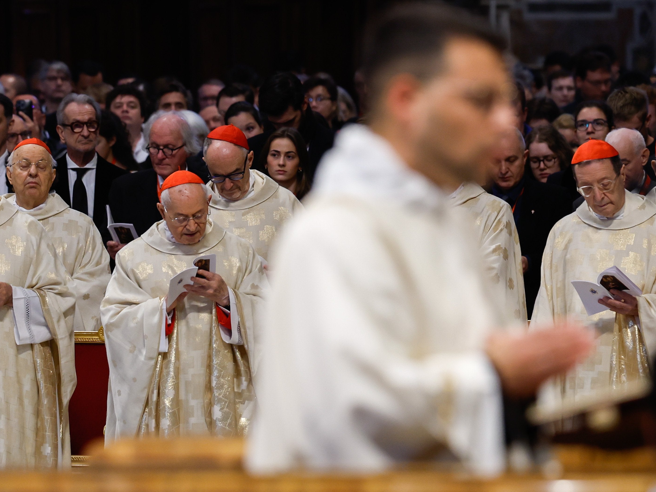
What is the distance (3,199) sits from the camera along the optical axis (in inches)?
589

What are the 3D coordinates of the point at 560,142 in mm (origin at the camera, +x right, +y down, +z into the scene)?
(1749, -775, 17883)

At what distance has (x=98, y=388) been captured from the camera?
15.5m

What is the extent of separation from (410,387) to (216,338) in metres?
10.3

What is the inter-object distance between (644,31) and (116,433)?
1735 cm

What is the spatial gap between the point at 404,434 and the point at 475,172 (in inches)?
20.4

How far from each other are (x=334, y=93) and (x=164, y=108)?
5.16 feet

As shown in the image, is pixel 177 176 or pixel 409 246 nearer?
pixel 409 246

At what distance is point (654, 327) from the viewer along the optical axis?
42.9ft

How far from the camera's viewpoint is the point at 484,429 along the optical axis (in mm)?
3752

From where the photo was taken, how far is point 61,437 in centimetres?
1448

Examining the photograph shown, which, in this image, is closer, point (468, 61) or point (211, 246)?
point (468, 61)

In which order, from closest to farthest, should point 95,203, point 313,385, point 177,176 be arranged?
point 313,385, point 177,176, point 95,203

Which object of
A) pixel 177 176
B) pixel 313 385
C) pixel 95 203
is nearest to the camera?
pixel 313 385

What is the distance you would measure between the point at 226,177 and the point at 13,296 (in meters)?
2.41

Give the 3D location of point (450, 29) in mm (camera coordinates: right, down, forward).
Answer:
(204, -362, 3967)

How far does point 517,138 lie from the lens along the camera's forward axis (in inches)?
628

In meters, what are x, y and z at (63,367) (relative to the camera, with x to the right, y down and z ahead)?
(-1.59, 0.73, 14.27)

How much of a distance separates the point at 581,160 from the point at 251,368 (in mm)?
2312

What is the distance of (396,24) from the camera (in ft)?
13.2

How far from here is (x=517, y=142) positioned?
1588 centimetres

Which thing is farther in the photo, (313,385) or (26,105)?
(26,105)

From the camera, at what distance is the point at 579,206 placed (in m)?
14.6
